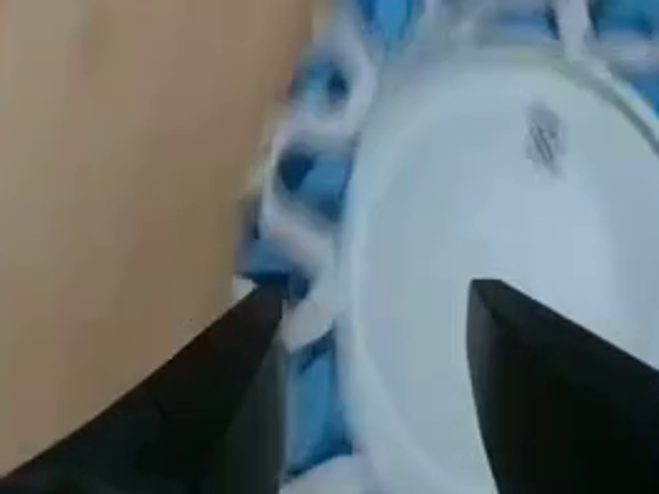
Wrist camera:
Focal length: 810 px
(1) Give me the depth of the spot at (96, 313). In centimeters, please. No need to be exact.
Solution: 19 centimeters
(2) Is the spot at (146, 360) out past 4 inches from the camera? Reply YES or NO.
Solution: YES
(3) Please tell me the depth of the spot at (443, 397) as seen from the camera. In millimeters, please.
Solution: 207 millimeters
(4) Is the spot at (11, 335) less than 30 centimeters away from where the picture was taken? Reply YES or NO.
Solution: YES
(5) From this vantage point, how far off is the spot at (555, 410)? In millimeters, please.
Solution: 79 millimeters
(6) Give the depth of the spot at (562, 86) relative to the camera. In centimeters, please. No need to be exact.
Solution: 22 centimeters
